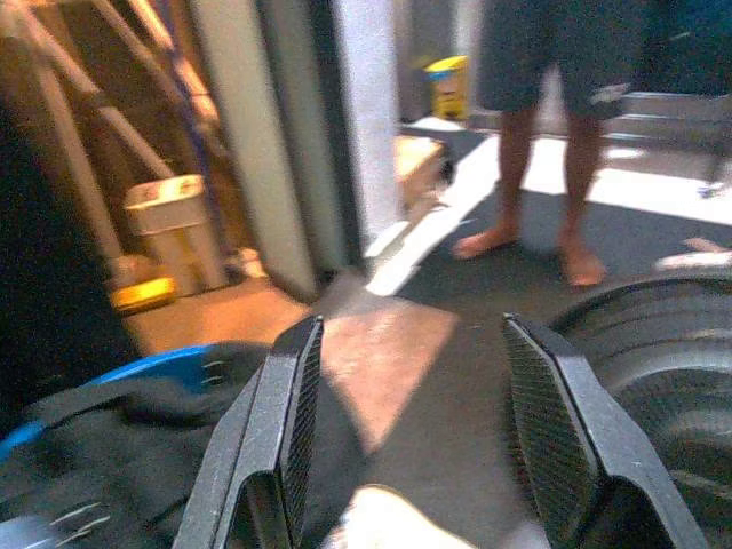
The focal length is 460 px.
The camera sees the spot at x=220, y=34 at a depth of 914 millimetres.
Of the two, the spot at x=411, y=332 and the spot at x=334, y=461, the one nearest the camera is the spot at x=334, y=461.
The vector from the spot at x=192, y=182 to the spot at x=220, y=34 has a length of 426 millimetres.
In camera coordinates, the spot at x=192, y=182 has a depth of 1227 millimetres.
